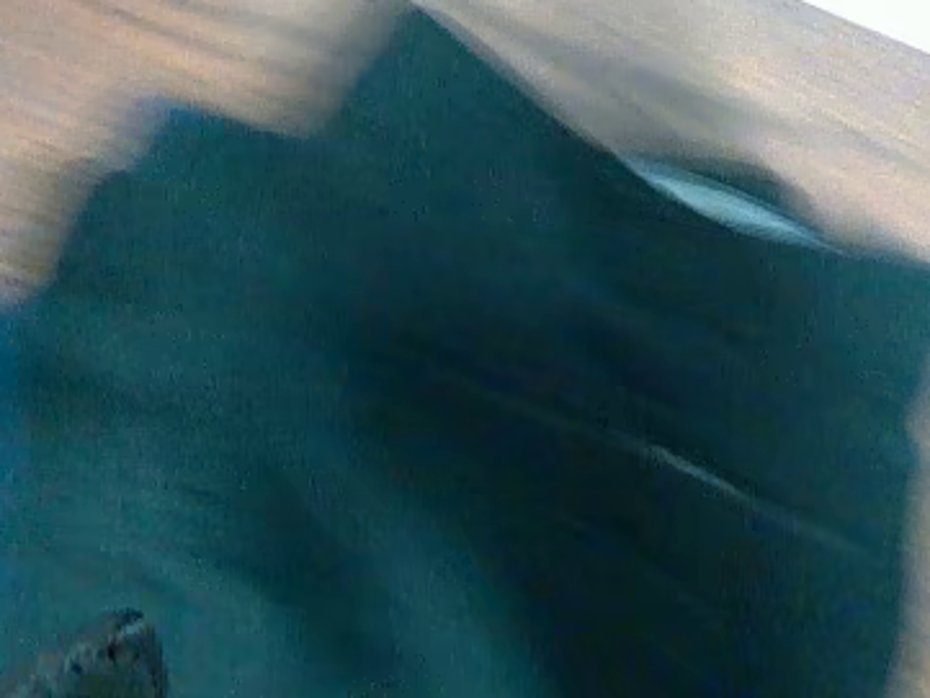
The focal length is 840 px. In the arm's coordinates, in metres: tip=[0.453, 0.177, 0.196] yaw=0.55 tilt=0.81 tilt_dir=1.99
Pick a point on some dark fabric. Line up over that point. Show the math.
Dark fabric: pixel (544, 634)
Going straight down, the gripper lands at: (490, 653)
Error right in the image ≈ 0.015 m
Error up in the image ≈ 0.005 m
Image right, in the arm's axes = (cos(yaw), sin(yaw)) = (cos(0.55), sin(0.55)) = (0.853, 0.523)
Image up, in the arm's axes = (-sin(yaw), cos(yaw)) = (-0.523, 0.853)
Move = error right · image right + error up · image up = 0.015 · (0.853, 0.523) + 0.005 · (-0.523, 0.853) = (0.010, 0.012) m
Target = tip + move = (0.453, 0.177) + (0.010, 0.012) = (0.463, 0.189) m
Length of the move = √(0.010² + 0.012²) = 0.016 m
Lined up before moving (within 0.02 m)? 0.016 < 0.02, so yes
